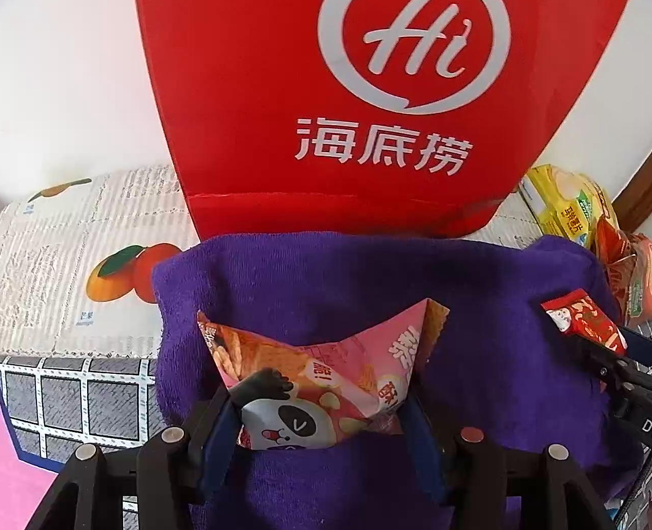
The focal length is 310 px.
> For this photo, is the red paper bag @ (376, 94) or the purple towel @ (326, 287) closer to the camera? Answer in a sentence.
Out of the red paper bag @ (376, 94) and the purple towel @ (326, 287), closest to the camera is the red paper bag.
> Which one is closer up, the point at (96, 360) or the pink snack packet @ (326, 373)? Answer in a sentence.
Measured from the camera, the closer of the point at (96, 360) and the pink snack packet @ (326, 373) is the pink snack packet @ (326, 373).
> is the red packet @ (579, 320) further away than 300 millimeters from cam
Nope.
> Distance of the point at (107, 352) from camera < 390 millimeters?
Yep.
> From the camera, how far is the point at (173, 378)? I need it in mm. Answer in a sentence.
The point at (173, 378) appears at a camera distance of 125 millimeters.
